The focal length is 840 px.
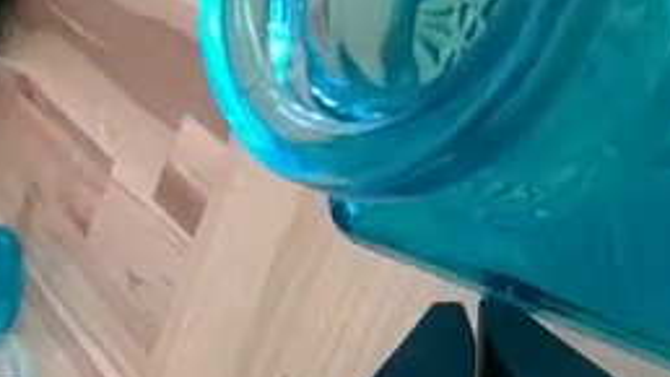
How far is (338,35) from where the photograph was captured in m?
0.104

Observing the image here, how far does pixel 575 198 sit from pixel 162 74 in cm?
32.8

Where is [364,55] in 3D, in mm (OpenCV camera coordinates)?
(4, -16, 102)

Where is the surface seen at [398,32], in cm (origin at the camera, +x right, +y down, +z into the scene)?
(0.8, -1.9, 10.2)

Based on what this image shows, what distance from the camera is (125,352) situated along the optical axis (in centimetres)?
40.1

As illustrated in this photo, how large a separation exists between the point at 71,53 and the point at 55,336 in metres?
0.154

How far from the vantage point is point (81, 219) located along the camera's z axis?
1.456ft

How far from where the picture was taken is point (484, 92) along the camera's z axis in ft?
0.284

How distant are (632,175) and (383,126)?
35mm

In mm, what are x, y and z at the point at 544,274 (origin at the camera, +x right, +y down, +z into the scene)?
(27, 11, 107)

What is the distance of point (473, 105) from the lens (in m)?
0.087

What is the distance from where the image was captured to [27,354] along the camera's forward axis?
468 mm

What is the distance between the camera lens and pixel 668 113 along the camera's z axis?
0.102m

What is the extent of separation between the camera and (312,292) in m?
0.255

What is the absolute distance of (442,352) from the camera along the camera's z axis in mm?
87
